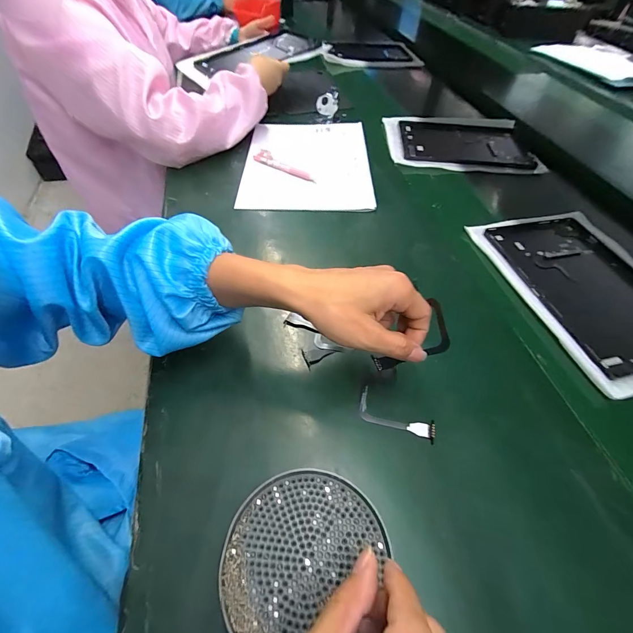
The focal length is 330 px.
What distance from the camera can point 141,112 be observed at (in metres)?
0.52

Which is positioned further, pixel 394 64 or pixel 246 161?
pixel 394 64

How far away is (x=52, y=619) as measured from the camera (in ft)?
0.77

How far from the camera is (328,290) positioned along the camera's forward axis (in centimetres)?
24.3

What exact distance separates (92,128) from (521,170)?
787 millimetres

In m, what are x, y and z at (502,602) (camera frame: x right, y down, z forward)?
(0.126, 0.193, 0.224)

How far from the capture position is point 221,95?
1.899 feet

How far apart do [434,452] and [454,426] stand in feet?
0.11

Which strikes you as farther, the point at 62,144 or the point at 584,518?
the point at 62,144

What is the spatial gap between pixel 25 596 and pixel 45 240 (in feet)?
0.79

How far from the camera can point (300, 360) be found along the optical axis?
339mm

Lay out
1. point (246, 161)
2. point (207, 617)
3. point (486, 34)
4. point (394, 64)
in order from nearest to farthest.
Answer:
point (207, 617) < point (246, 161) < point (394, 64) < point (486, 34)

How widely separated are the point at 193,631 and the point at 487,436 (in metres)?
0.27

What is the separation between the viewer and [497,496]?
0.876ft

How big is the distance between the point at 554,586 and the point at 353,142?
0.66 meters

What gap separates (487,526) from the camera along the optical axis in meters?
0.25

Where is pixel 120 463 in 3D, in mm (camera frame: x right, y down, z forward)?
(-219, 165, 371)

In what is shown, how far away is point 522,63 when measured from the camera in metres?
1.07

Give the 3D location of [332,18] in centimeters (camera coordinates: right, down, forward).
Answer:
(9.3, -170.7, 190.2)

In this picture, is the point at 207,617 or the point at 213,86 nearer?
the point at 207,617

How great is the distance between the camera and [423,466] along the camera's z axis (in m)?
0.28

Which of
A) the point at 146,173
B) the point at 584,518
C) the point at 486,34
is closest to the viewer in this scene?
the point at 584,518

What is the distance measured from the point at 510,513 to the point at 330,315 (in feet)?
0.69
